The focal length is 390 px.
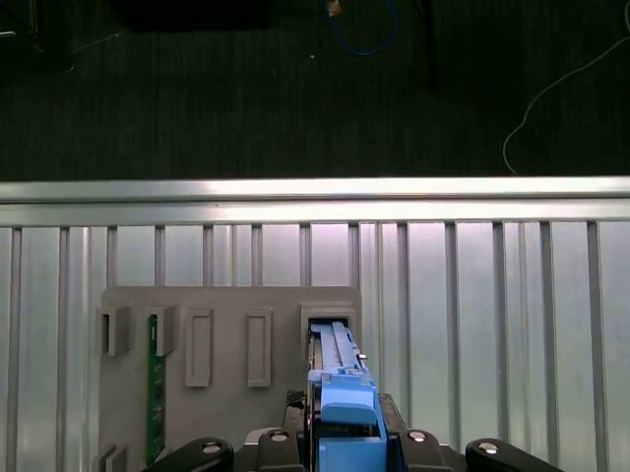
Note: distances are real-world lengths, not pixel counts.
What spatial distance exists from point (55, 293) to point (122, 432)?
0.124m

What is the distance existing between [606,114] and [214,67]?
3.943 ft

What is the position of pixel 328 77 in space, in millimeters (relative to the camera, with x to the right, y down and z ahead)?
(39, -492, 1163)

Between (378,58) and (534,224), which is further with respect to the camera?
(378,58)

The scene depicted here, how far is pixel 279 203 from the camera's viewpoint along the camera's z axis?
318mm

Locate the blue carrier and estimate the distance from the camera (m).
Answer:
[345,407], 0.115 m

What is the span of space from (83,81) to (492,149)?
1.246 meters

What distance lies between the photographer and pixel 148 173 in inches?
45.42

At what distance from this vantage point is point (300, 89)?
3.813 ft

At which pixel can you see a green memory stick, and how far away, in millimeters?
(154, 384), 287 millimeters

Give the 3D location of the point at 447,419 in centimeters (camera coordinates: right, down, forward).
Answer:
(10.8, 14.6, 31.5)

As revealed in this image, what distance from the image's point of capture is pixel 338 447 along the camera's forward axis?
0.107 m

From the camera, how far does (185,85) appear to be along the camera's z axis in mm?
1161

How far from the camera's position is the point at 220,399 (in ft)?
0.983

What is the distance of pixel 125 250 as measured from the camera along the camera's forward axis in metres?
0.316

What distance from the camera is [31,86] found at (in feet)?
3.775

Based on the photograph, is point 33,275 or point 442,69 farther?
point 442,69

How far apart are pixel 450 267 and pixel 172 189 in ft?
0.775
